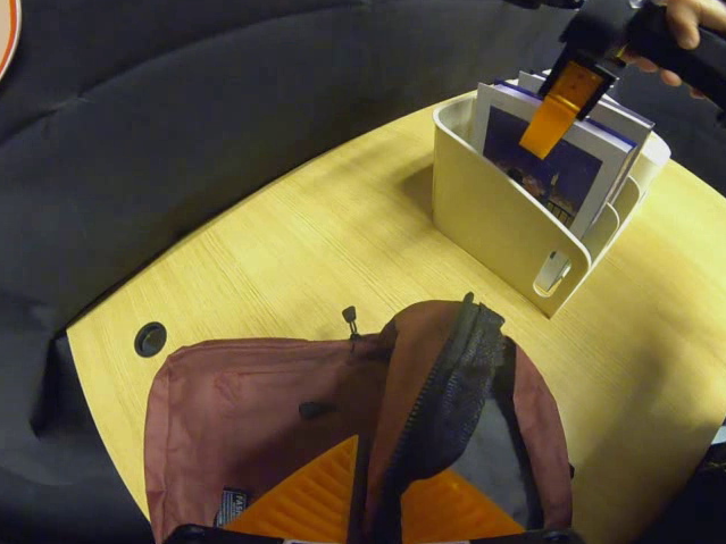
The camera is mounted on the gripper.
(1) As seen in the photo, which lies farther from the camera: the open schoolbag located at (277, 419) or the table located at (322, 248)?
Solution: the table
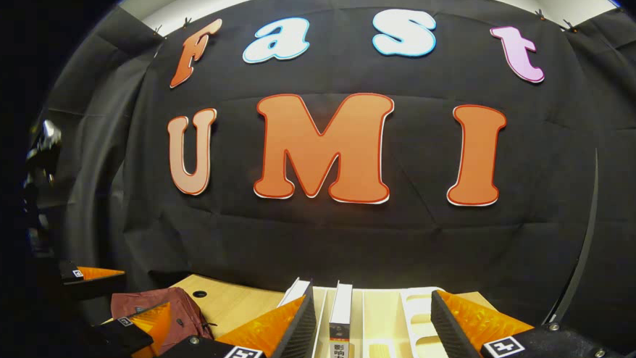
(2) As seen in the photo, which lies farther from the camera: the schoolbag located at (184, 307) or the table located at (232, 297)?
Solution: the table
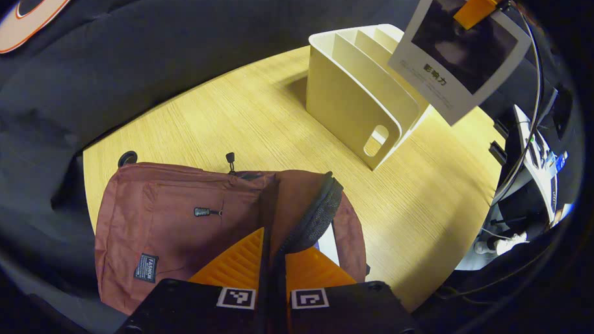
(3) As seen in the photo, which lies farther from the camera: the wooden table located at (256, 108) or the maroon schoolbag located at (165, 218)?
Solution: the wooden table
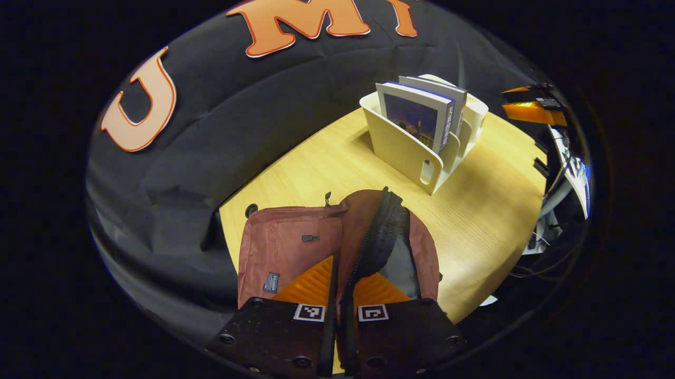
(4) As seen in the photo, which lies farther from the camera: the reddish-brown schoolbag located at (279, 242) or the spot at (375, 257)?
Solution: the reddish-brown schoolbag located at (279, 242)
